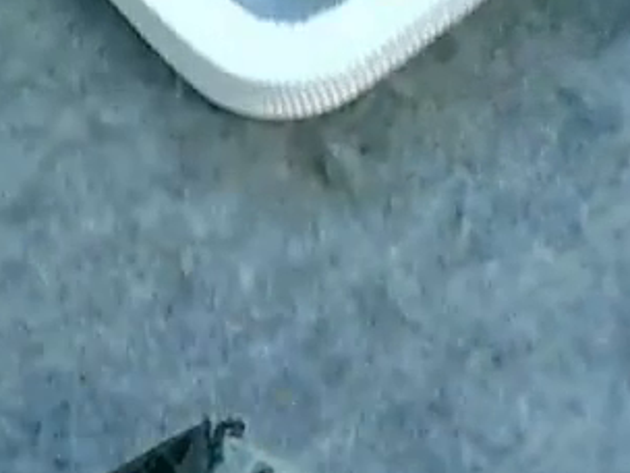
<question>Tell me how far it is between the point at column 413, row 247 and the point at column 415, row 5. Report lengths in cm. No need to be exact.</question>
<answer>Around 4 centimetres.</answer>
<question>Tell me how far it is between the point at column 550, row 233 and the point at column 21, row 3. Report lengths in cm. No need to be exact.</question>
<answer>Around 10 centimetres.</answer>
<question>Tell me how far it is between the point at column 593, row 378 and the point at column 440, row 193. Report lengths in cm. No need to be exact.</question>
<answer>Around 4 centimetres.</answer>
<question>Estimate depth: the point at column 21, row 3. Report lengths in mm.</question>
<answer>Around 176 millimetres.</answer>
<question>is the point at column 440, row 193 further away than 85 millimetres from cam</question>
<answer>Yes.</answer>
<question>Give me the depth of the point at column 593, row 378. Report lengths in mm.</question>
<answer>Around 149 millimetres.</answer>
